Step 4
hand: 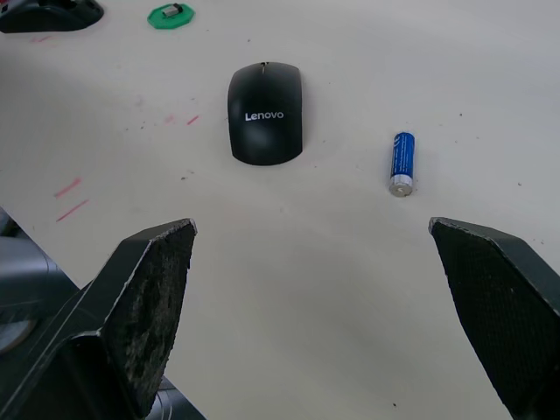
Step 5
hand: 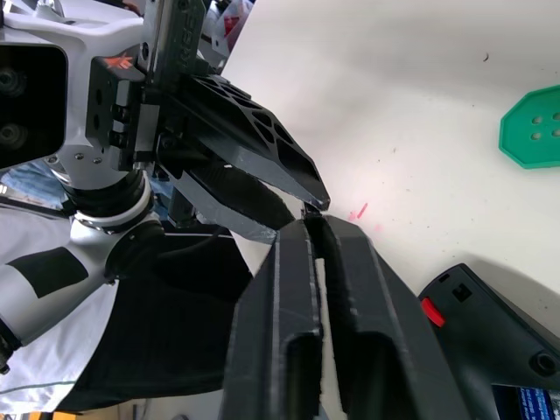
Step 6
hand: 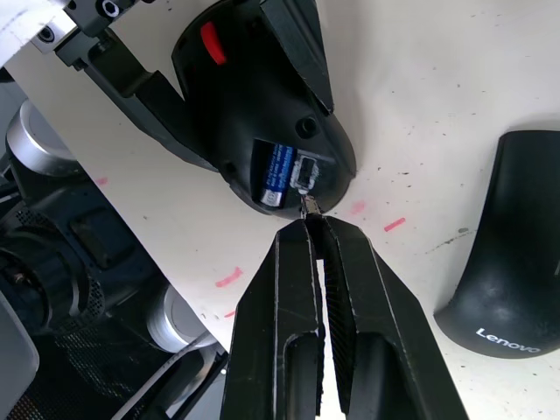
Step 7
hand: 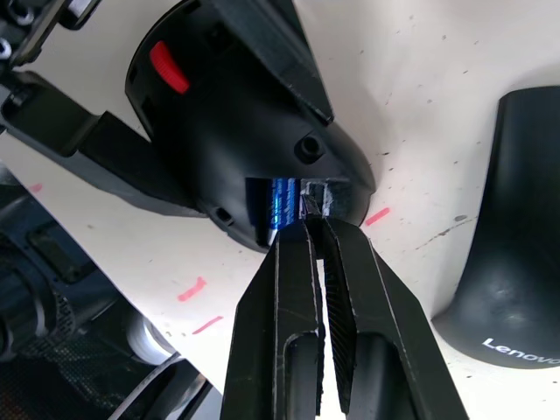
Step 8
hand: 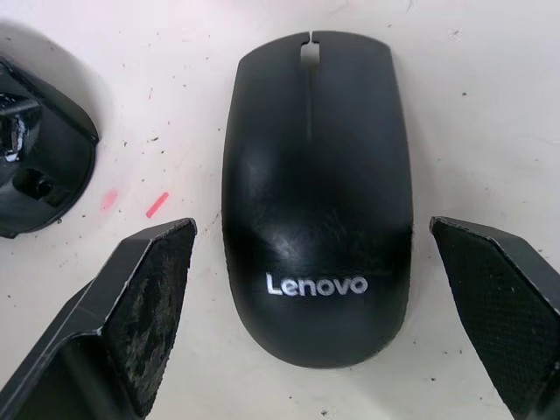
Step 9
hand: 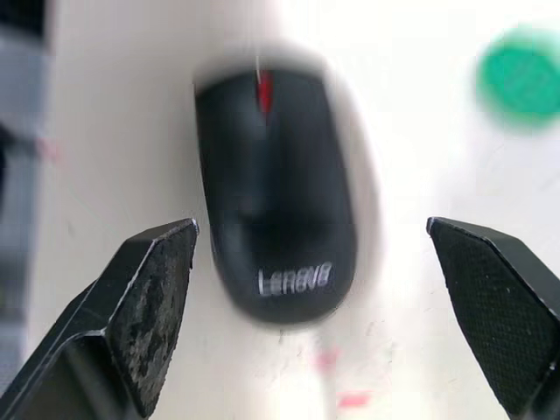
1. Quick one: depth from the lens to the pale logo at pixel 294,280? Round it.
It's about 13 centimeters away.
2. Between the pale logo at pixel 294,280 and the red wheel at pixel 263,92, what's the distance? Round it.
Roughly 8 centimeters.
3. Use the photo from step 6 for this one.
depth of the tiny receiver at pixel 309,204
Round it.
The depth is 12 centimeters.
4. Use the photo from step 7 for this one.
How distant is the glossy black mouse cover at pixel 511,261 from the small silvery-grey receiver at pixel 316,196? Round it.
That's roughly 7 centimeters.
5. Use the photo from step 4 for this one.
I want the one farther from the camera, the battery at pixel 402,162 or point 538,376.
The battery at pixel 402,162, it's more distant.
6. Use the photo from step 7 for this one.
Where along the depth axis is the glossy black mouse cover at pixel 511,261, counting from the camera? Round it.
It's roughly 11 centimeters from the lens.
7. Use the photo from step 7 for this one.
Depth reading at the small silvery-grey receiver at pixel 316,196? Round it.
Its depth is about 12 centimeters.
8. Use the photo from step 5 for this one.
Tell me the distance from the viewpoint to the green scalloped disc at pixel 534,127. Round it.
About 18 centimeters.
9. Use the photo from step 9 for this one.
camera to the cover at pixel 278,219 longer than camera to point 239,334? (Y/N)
N
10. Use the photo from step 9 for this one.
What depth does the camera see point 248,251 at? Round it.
Around 13 centimeters.
